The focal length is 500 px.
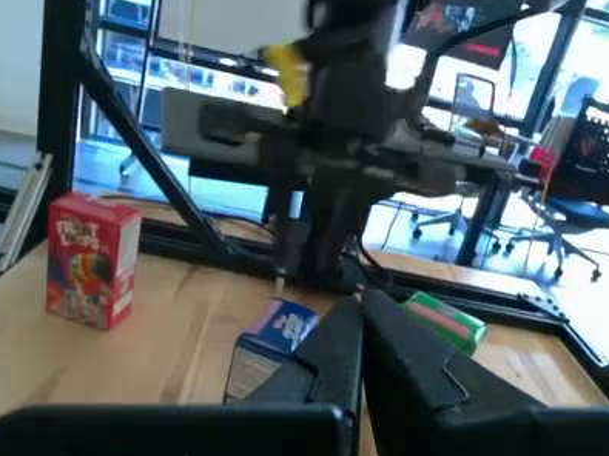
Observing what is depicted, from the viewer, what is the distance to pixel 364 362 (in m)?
0.087

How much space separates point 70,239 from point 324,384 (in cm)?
47.2

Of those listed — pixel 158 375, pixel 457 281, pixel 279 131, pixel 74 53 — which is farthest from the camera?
pixel 457 281

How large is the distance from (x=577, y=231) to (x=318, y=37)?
3597mm

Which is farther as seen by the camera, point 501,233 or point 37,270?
point 501,233

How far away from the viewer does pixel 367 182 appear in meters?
0.355

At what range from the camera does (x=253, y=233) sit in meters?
0.788

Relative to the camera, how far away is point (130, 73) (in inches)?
134.72

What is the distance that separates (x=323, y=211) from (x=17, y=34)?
138.70 inches

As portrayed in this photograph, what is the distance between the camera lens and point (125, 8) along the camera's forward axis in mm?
3306

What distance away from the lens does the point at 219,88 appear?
122.87 inches

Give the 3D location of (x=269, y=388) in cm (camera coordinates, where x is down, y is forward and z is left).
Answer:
(2.1, 6.4, 0.4)

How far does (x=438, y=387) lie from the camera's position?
63 mm

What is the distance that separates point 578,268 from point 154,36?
331.0 cm

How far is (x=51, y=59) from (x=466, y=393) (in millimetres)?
635

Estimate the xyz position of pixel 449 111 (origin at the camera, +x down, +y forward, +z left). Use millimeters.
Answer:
(-825, 3513, -1028)

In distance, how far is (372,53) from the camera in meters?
0.330

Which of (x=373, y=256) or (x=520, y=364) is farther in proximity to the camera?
(x=373, y=256)

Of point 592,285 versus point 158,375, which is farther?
point 592,285

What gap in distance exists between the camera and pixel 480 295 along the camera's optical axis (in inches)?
29.77

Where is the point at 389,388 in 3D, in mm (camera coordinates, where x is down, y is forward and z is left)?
(25, 78, -13)

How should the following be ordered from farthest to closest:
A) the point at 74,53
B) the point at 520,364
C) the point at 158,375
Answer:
the point at 520,364, the point at 74,53, the point at 158,375

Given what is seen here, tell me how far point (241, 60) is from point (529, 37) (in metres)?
2.049
